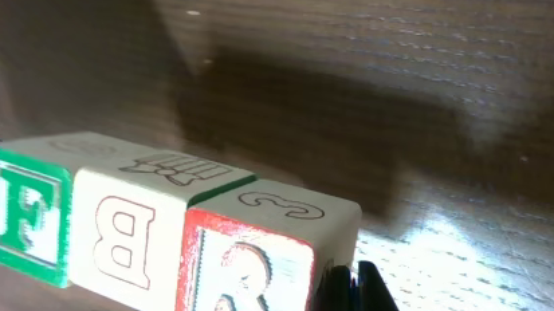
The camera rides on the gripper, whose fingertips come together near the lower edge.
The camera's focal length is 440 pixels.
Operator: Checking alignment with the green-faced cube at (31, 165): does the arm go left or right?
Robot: Left
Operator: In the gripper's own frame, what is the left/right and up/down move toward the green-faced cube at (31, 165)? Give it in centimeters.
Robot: 7.6 centimeters left, 2.2 centimeters up
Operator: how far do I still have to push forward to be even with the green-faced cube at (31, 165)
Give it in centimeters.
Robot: 2.1 centimeters
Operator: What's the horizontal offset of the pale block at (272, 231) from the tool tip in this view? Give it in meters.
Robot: 0.013 meters left
